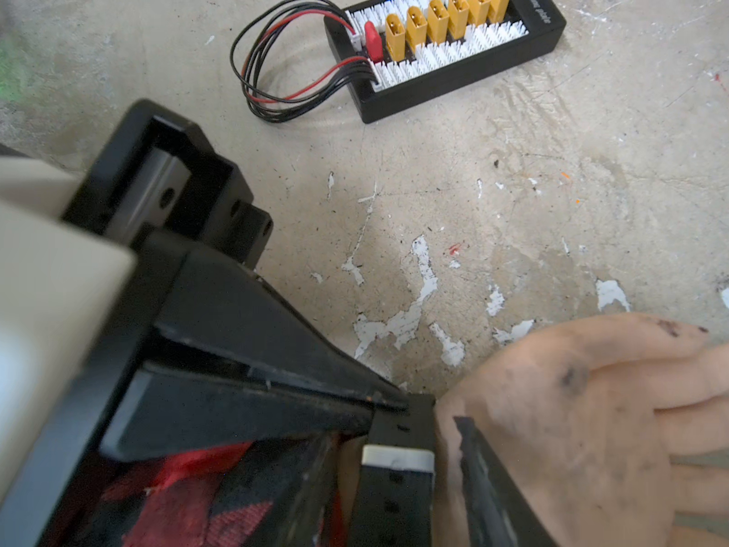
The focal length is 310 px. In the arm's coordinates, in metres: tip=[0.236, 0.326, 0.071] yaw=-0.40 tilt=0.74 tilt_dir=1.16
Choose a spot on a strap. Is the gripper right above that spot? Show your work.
Strap: at (398, 487)
Spot straight below the gripper: (397, 447)
Error right in the image: about 0.000 m
Error up in the image: about -0.009 m
Image right, in the arm's axes = (cos(yaw), sin(yaw)) = (cos(-0.40), sin(-0.40)) = (0.921, -0.389)
Image up, in the arm's axes = (-sin(yaw), cos(yaw)) = (0.389, 0.921)
Move = error right * image right + error up * image up = 0.000 * (0.921, -0.389) + (-0.009) * (0.389, 0.921) = (-0.004, -0.008) m
Target = tip + move = (0.236, 0.326) + (-0.004, -0.008) = (0.232, 0.318) m
Distance to move = sqrt((-0.004)^2 + (-0.008)^2) = 0.009 m
Lined up (within 0.02 m)? 0.009 < 0.02, so yes
